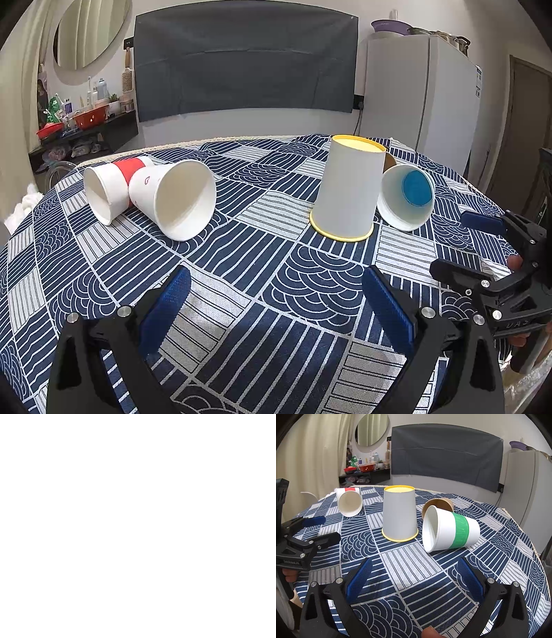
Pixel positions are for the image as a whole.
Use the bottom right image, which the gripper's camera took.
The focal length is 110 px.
how far away is the brown cup at <438, 503> from the camera in this shot
Measure in centimetres. Tell me briefly. Answer: The brown cup at <438, 503> sits about 21.5 centimetres away.
What's the as-the-crow-flies distance from pixel <491, 475> to the brown cup at <438, 503> (centimetres)? Tell me briefly. Answer: The distance is about 95.9 centimetres.
Work out how far pixel <385, 537> is from pixel <402, 444>. Measure in centimetres. Tell me briefly. Answer: Roughly 111.8 centimetres in a straight line.
